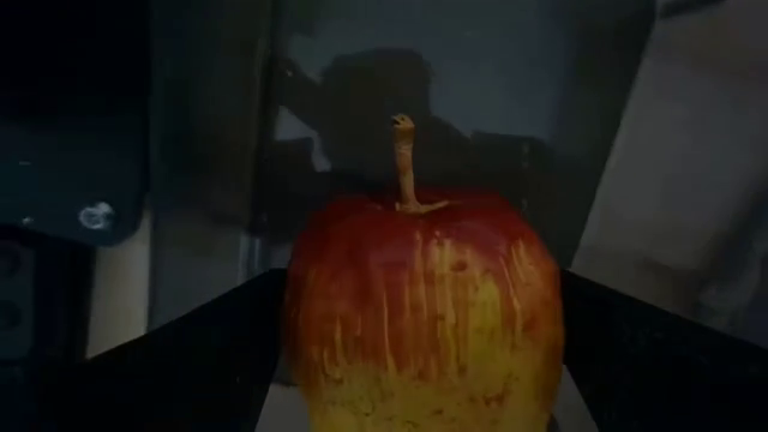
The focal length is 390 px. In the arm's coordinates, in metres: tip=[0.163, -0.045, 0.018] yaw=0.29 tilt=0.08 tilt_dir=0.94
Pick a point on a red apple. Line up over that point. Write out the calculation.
Red apple: at (423, 315)
Spot straight below the gripper: (422, 287)
Gap right in the picture: about -0.004 m
Gap up in the picture: about 0.010 m (as if seen from straight overhead; perspective puts the point's pixel below the landing spot)
Picture right, in the arm's axes = (cos(yaw), sin(yaw)) = (cos(0.29), sin(0.29)) = (0.958, 0.286)
Picture up, in the arm's axes = (-sin(yaw), cos(yaw)) = (-0.286, 0.958)
Move = gap right * picture right + gap up * picture up = -0.004 * (0.958, 0.286) + 0.010 * (-0.286, 0.958) = (-0.007, 0.008) m
Goal = tip + move = (0.163, -0.045) + (-0.007, 0.008) = (0.156, -0.037) m
Distance to move = sqrt((-0.007)^2 + 0.008^2) = 0.011 m
Lined up before moving (within 0.02 m)? 0.011 < 0.02, so yes
